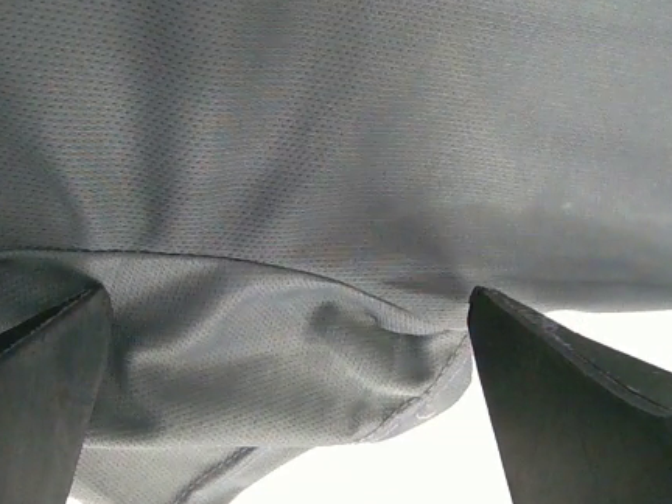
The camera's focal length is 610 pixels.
From this vantage point, how far off is the spot at (x=262, y=69)? A rough figure will do.
The spot at (x=262, y=69) sits about 13 centimetres away.

If I drew a straight line from the spot at (x=540, y=10) to the spot at (x=31, y=308), how long would it be? A rough figure will do.
Approximately 14 centimetres.

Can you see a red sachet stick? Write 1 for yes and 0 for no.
0

